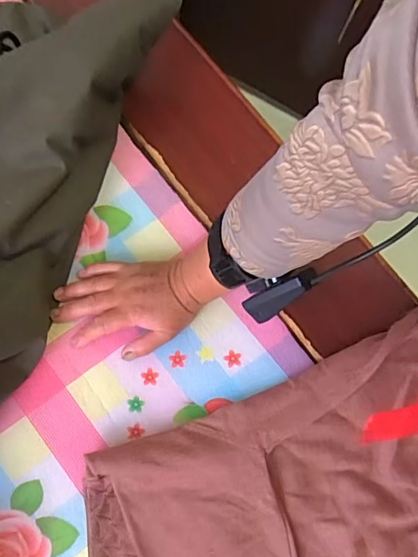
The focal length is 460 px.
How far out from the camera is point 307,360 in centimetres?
51.5

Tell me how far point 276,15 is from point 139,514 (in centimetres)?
164.1

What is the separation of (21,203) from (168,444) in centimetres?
26.9

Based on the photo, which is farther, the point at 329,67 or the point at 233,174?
the point at 329,67

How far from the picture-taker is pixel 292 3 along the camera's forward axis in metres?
1.64

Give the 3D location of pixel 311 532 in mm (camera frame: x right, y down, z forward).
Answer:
(104, 262, 441)

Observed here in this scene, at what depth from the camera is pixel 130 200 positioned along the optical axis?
56.0 centimetres

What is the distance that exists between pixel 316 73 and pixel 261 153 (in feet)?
2.86

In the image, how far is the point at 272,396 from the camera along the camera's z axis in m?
0.48

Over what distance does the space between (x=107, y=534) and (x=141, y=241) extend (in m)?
0.32

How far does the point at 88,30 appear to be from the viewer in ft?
1.68

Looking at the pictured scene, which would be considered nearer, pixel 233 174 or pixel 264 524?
pixel 264 524

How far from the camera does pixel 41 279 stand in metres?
0.49

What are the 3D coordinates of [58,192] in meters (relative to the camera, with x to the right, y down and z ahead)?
(-0.152, -0.078, 0.469)

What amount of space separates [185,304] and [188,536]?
9.26 inches

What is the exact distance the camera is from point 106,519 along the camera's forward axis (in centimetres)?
41.8

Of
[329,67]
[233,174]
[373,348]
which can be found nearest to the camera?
[373,348]

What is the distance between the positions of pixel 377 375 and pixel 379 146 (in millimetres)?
295

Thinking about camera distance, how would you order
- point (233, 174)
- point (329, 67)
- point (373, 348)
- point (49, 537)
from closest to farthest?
point (49, 537) < point (373, 348) < point (233, 174) < point (329, 67)

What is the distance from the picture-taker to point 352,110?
0.28 metres

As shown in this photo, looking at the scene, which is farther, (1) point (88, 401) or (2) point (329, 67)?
(2) point (329, 67)

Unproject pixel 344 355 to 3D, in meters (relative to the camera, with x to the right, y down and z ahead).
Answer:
(0.140, 0.089, 0.503)

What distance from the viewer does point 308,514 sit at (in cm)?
44.7
